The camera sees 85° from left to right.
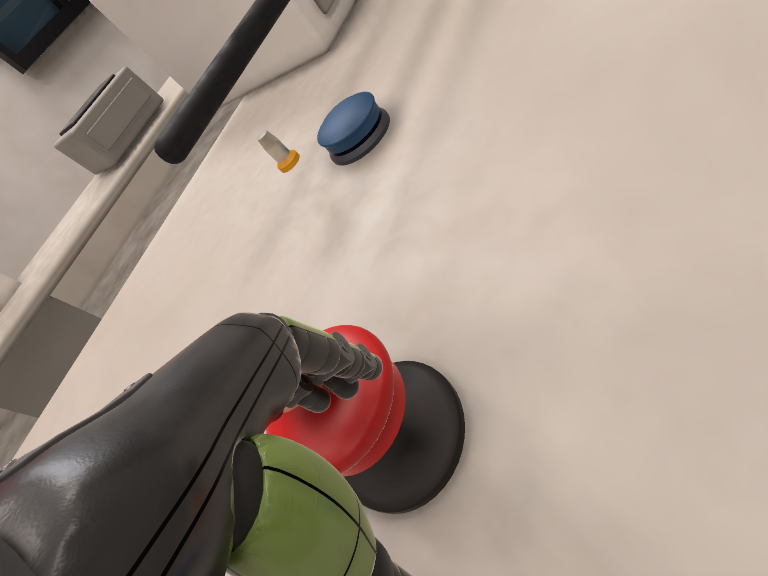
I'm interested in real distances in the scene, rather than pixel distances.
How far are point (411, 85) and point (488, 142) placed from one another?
0.766ft

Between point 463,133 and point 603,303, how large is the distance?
285 millimetres

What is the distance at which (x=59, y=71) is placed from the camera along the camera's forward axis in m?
3.558

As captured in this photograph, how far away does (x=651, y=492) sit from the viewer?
0.775 feet

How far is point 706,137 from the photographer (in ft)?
1.066

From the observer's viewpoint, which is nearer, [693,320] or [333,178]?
[693,320]

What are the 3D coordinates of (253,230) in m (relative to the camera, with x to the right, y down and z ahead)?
(-0.214, -0.094, 0.692)

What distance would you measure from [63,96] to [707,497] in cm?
475.9

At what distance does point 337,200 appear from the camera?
589 millimetres

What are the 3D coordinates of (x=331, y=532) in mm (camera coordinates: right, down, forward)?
(-12, 54, 94)

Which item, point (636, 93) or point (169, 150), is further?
point (169, 150)

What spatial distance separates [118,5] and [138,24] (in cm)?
4.9

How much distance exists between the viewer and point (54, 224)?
11.611ft

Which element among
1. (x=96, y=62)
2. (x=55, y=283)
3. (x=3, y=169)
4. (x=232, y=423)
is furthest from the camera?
(x=96, y=62)

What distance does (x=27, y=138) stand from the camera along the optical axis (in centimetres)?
340.1

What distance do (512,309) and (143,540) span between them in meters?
0.315

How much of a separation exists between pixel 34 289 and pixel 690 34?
1.847m

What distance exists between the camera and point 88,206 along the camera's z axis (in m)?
1.656

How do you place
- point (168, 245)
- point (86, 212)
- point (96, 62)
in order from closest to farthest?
point (168, 245) → point (86, 212) → point (96, 62)

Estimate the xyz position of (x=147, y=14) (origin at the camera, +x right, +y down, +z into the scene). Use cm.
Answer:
(-55.4, -64.1, 98.9)

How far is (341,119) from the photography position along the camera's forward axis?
0.605m

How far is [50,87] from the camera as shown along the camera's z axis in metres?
3.512

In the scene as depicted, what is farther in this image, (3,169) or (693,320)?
(3,169)
